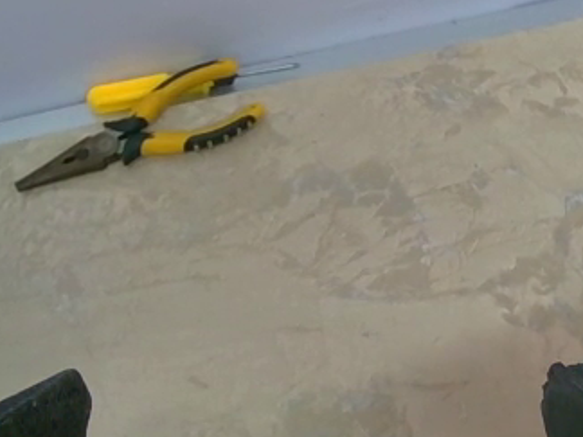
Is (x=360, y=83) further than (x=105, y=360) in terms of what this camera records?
Yes

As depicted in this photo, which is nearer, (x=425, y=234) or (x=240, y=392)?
(x=240, y=392)

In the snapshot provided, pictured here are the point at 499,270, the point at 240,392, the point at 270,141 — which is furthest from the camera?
the point at 270,141

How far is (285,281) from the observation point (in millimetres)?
487

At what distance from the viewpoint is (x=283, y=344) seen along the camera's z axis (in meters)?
0.471

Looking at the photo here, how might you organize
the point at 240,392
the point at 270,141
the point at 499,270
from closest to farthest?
the point at 240,392 < the point at 499,270 < the point at 270,141

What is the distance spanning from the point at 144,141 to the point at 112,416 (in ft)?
0.568

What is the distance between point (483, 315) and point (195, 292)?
18.1cm

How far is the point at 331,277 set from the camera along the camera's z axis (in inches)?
19.22

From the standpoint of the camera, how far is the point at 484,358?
46.8 cm

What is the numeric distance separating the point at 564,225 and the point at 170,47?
0.954ft

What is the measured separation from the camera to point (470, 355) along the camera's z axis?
1.541 feet

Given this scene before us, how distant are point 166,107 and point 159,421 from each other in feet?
0.684

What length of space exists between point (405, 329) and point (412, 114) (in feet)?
0.511

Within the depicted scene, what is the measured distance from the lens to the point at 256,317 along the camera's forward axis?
477mm

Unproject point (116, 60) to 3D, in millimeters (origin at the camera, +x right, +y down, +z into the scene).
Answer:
(-115, -104, 532)

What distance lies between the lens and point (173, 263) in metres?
0.490

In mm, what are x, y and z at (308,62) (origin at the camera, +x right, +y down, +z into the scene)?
(14, -111, 559)

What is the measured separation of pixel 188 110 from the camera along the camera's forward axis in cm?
53.4

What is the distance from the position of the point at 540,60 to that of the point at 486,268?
173 millimetres

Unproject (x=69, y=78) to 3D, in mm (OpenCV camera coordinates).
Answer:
(-146, -92, 534)

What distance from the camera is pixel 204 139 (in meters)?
0.514

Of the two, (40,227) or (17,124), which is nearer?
(40,227)
